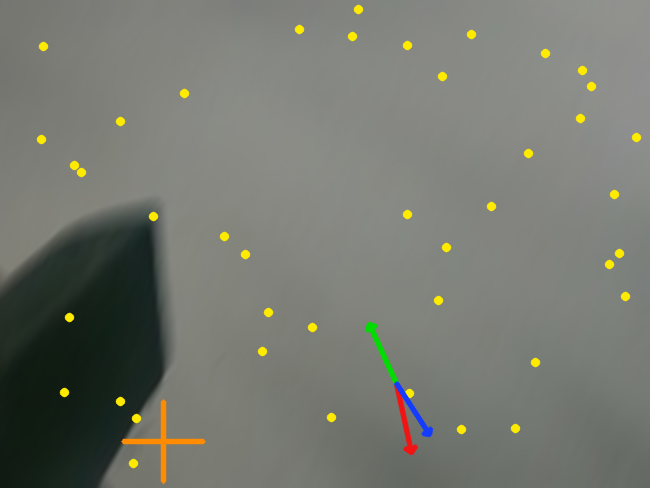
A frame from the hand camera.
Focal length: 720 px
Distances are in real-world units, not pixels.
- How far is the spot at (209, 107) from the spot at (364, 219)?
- Straight line: 5 cm.
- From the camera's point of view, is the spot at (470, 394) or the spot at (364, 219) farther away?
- It's the spot at (364, 219).
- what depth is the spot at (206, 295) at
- About 15 cm.
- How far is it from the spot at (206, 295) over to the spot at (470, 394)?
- I'd say 6 cm.
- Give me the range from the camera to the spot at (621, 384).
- I'd estimate 13 cm.
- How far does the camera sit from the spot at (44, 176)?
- Looks like 18 cm.
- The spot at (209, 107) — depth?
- Somewhere near 18 cm.
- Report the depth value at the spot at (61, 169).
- 18 cm or so.
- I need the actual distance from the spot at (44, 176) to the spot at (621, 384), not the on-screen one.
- Looks like 14 cm.
